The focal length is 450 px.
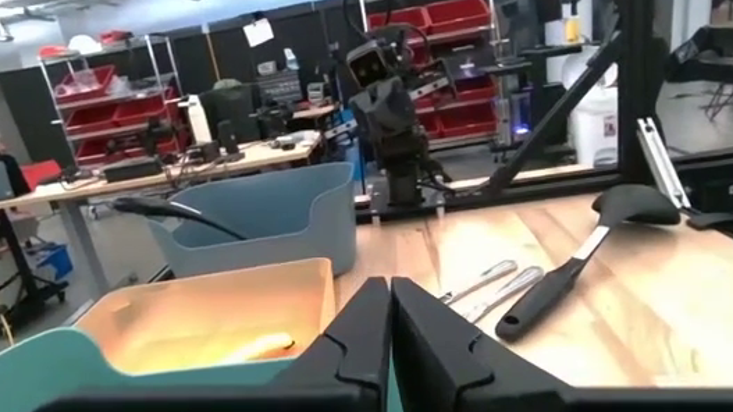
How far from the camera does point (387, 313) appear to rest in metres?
0.083

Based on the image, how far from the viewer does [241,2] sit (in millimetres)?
4513

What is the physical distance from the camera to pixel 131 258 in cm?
333.6

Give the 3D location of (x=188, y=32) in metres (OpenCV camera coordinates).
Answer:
(-1.734, -1.683, 4.357)

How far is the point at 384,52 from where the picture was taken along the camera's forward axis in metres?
0.622

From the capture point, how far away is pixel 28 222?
2893 mm

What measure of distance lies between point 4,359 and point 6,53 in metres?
5.668

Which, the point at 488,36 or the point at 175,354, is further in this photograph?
the point at 488,36

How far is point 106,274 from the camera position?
120.53 inches

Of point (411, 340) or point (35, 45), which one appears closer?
point (411, 340)

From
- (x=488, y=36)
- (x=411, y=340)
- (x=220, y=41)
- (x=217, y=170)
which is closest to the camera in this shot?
(x=411, y=340)

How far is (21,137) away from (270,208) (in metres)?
5.129

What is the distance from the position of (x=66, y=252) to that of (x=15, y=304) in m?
0.686

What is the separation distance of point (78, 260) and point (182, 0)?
295.2 cm

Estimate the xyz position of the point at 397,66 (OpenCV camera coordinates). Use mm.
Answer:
(41, -188, 616)

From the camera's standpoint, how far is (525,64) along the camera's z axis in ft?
12.610

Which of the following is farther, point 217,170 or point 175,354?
point 217,170

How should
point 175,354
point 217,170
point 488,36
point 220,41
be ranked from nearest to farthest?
point 175,354 < point 217,170 < point 488,36 < point 220,41

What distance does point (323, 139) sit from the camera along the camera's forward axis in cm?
255.2

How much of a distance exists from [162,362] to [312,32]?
14.439 feet

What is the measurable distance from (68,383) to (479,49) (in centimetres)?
418.6

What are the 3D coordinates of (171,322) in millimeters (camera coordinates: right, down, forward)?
(-223, 133, 500)

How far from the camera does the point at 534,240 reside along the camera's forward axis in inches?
24.34
